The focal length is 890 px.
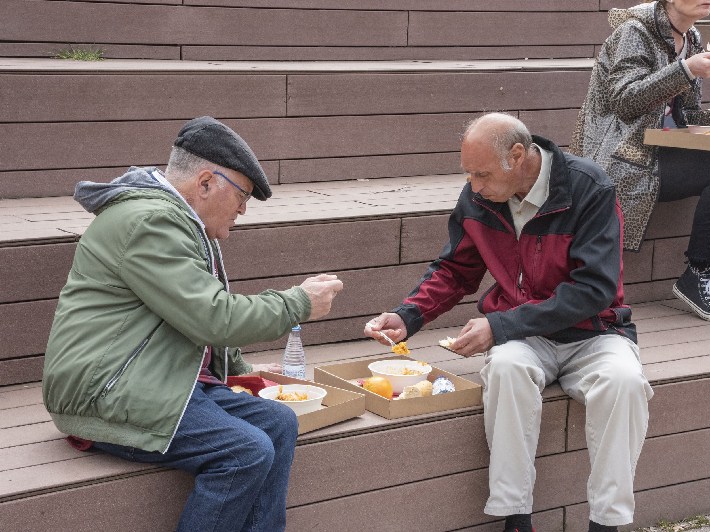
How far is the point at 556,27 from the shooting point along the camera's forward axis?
5485mm

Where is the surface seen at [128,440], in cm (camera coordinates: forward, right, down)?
(208, -53, 41)

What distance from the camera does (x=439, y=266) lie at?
2974 millimetres

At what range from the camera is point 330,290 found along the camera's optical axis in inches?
90.7

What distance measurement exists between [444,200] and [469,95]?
102cm

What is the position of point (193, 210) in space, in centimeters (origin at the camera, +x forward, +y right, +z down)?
(222, -40, -14)

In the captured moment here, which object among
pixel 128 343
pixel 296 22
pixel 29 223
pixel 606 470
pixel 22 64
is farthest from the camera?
pixel 296 22

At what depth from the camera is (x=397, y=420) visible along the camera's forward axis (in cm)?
257

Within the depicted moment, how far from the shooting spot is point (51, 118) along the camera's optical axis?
3595mm

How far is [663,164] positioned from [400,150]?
1.29 metres

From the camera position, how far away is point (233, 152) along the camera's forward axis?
2.18 metres

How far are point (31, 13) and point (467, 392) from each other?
2.91 m

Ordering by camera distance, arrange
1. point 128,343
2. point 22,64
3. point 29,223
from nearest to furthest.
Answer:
point 128,343, point 29,223, point 22,64

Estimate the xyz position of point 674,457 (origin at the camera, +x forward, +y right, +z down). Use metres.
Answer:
(3.01, 1.08, 0.65)

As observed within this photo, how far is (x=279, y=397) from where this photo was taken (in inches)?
97.0

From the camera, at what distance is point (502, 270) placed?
280cm

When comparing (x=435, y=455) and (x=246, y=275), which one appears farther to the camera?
(x=246, y=275)

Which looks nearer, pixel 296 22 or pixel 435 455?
pixel 435 455

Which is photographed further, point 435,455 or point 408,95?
point 408,95

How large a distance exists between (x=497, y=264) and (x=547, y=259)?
173 mm

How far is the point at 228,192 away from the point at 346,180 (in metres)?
2.07

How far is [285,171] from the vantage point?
4.12 metres

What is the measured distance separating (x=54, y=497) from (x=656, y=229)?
9.20ft
